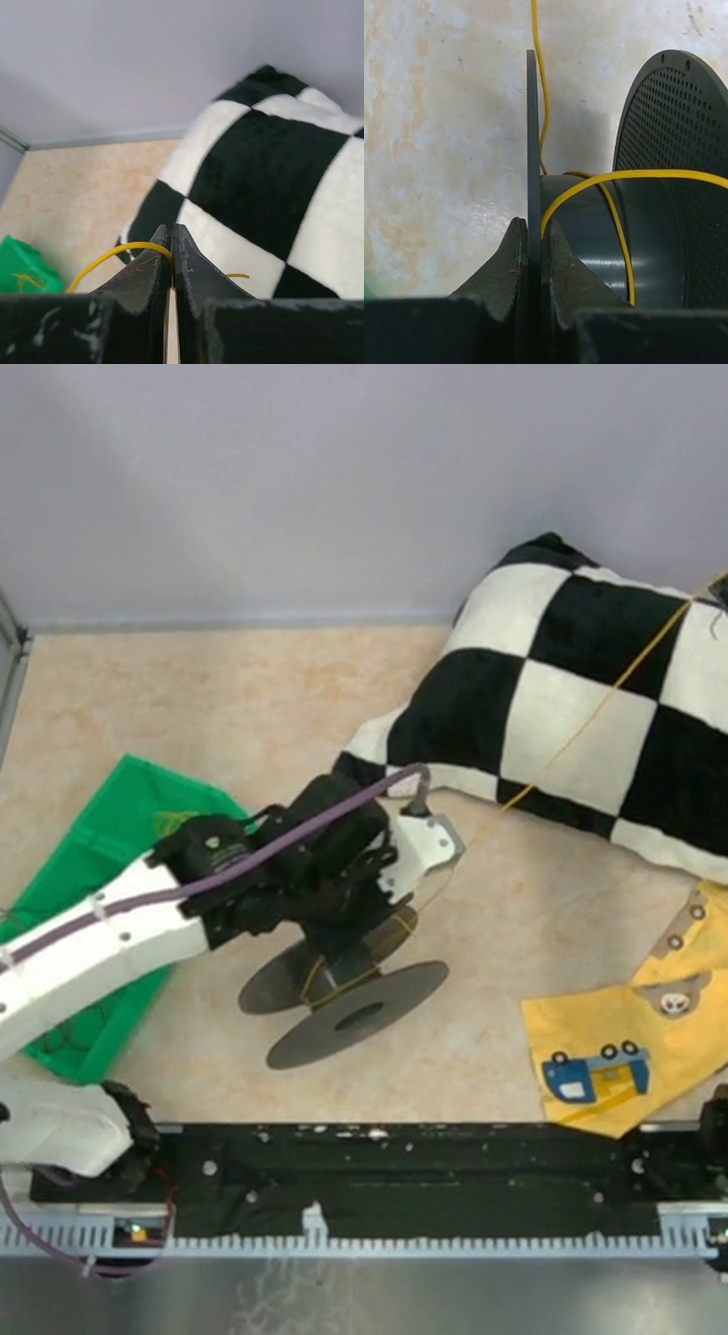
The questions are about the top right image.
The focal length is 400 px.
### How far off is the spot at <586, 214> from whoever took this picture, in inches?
6.9

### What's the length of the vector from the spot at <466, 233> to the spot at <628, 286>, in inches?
7.9

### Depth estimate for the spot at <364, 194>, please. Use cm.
33.1

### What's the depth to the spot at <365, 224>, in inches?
13.4

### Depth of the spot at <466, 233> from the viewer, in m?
0.338

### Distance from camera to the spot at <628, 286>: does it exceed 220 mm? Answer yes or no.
No.

